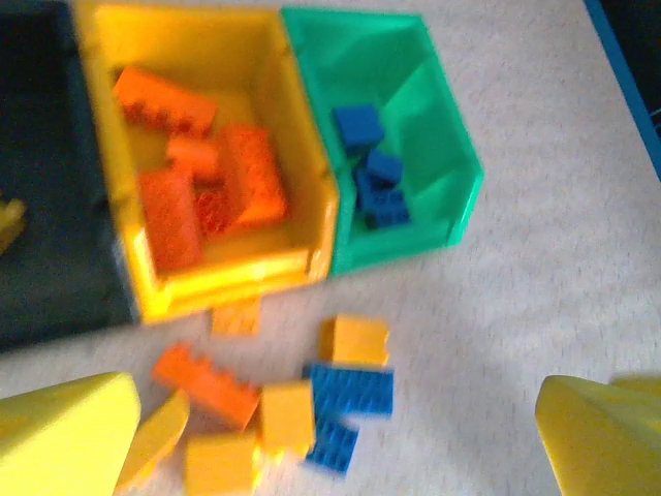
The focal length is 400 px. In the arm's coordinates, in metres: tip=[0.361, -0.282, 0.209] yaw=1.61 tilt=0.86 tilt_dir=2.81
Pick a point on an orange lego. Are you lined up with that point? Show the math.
Orange lego: at (210, 388)
Going straight down, the gripper lands at: (231, 384)
Error right in the picture ≈ -0.013 m
Error up in the picture ≈ -0.002 m
Picture right, in the arm's axes = (cos(yaw), sin(yaw)) = (cos(1.61), sin(1.61)) = (-0.039, 0.999)
Picture up, in the arm's axes = (-sin(yaw), cos(yaw)) = (-0.999, -0.039)
Move = error right · picture right + error up · picture up = -0.013 · (-0.039, 0.999) + (-0.002) · (-0.999, -0.039) = (0.003, -0.013) m
Target = tip + move = (0.361, -0.282) + (0.003, -0.013) = (0.364, -0.295) m
Length of the move = √(0.003² + (-0.013)²) = 0.013 m
Lined up (within 0.02 m)? 0.013 < 0.02, so yes
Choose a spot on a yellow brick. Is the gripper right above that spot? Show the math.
Yellow brick: at (287, 412)
Going straight down, the gripper lands at: (231, 384)
Error right in the picture ≈ 0.034 m
Error up in the picture ≈ -0.016 m
Picture right, in the arm's axes = (cos(yaw), sin(yaw)) = (cos(1.61), sin(1.61)) = (-0.039, 0.999)
Picture up, in the arm's axes = (-sin(yaw), cos(yaw)) = (-0.999, -0.039)
Move = error right · picture right + error up · picture up = 0.034 · (-0.039, 0.999) + (-0.016) · (-0.999, -0.039) = (0.015, 0.035) m
Target = tip + move = (0.361, -0.282) + (0.015, 0.035) = (0.376, -0.247) m
Length of the move = √(0.015² + 0.035²) = 0.038 m
Lined up (within 0.02 m)? 0.038 ≥ 0.02, so no
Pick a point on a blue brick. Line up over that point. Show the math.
Blue brick: at (362, 131)
Going straight down, the gripper lands at: (231, 384)
Error right in the picture ≈ 0.085 m
Error up in the picture ≈ 0.190 m
Picture right, in the arm's axes = (cos(yaw), sin(yaw)) = (cos(1.61), sin(1.61)) = (-0.039, 0.999)
Picture up, in the arm's axes = (-sin(yaw), cos(yaw)) = (-0.999, -0.039)
Move = error right · picture right + error up · picture up = 0.085 · (-0.039, 0.999) + 0.190 · (-0.999, -0.039) = (-0.193, 0.078) m
Target = tip + move = (0.361, -0.282) + (-0.193, 0.078) = (0.168, -0.204) m
Length of the move = √((-0.193)² + 0.078²) = 0.208 m
Lined up before the move (within 0.02 m)? 0.208 ≥ 0.02, so no
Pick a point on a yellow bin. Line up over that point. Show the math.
Yellow bin: at (228, 54)
Going straight down, the gripper lands at: (231, 384)
Error right in the picture ≈ -0.023 m
Error up in the picture ≈ 0.218 m
Picture right, in the arm's axes = (cos(yaw), sin(yaw)) = (cos(1.61), sin(1.61)) = (-0.039, 0.999)
Picture up, in the arm's axes = (-sin(yaw), cos(yaw)) = (-0.999, -0.039)
Move = error right · picture right + error up · picture up = -0.023 · (-0.039, 0.999) + 0.218 · (-0.999, -0.039) = (-0.217, -0.031) m
Target = tip + move = (0.361, -0.282) + (-0.217, -0.031) = (0.144, -0.313) m
Length of the move = √((-0.217)² + (-0.031)²) = 0.219 m
Lined up before the move (within 0.02 m)? 0.219 ≥ 0.02, so no
